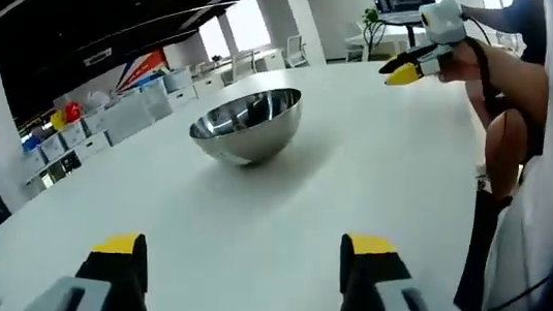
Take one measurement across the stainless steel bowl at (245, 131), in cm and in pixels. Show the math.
Actual span ~ 16.0 cm
Edges: (200, 146), (300, 113)
Span in pixels = sqrt((300 - 200)**2 + (146 - 113)**2) = 105 px
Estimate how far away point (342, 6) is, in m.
3.642
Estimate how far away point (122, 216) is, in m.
0.343
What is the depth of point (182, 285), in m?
0.183
